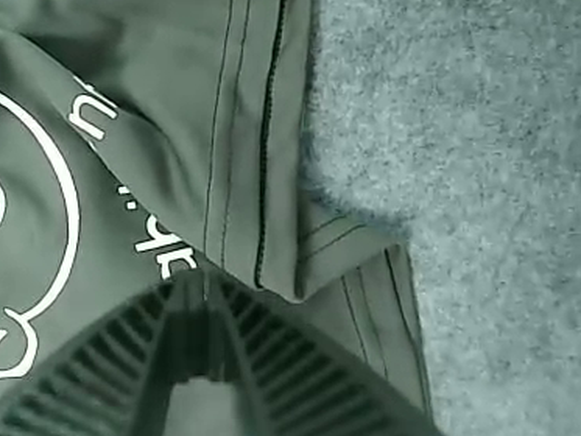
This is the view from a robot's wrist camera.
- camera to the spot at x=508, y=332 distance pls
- ~26.6 cm
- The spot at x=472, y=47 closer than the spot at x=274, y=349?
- no
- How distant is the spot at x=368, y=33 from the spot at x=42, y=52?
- ~11.3 cm
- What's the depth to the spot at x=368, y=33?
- ~25.0 cm
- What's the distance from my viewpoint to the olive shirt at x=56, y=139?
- ~23.4 cm
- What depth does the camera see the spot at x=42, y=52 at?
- ~22.6 cm
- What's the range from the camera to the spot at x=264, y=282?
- ~23.5 cm
